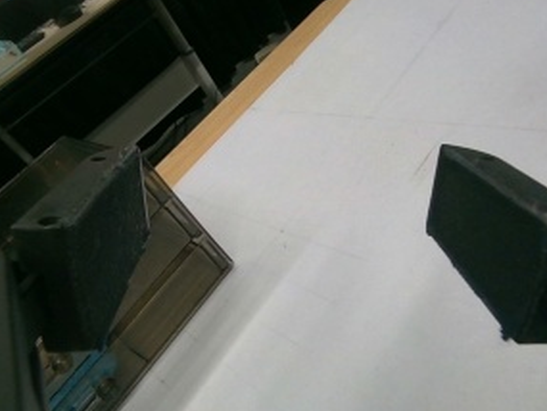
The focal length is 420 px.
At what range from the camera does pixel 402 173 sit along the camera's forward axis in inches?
10.78

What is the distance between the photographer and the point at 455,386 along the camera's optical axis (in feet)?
0.578

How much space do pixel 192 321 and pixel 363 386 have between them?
11.9 cm

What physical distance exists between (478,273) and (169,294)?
20.0 cm

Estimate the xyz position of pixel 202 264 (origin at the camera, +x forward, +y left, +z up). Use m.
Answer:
(0.267, 0.046, -0.037)

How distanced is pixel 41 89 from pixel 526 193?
1.539 m

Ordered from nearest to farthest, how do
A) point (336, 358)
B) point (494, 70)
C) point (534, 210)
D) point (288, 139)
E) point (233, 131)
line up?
point (534, 210) → point (336, 358) → point (494, 70) → point (288, 139) → point (233, 131)

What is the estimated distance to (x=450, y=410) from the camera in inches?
6.75

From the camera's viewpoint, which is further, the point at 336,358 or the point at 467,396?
the point at 336,358

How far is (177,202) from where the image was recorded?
0.245 metres

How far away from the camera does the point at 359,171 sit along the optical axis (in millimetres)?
293

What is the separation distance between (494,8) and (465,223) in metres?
0.349

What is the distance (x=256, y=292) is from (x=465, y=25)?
0.293m

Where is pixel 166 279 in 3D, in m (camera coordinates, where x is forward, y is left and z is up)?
(0.251, 0.065, -0.045)

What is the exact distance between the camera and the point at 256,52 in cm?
192.7

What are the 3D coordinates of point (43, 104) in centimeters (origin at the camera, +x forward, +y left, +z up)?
(134.7, 75.9, 33.2)

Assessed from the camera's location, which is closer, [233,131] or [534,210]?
[534,210]

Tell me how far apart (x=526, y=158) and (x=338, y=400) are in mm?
169

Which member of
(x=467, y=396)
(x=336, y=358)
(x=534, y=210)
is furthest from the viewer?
(x=336, y=358)

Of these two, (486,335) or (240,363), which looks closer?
(486,335)

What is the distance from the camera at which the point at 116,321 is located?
23.5 cm

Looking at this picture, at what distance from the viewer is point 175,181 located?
41.2 centimetres

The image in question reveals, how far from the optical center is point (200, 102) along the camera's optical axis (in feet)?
5.888
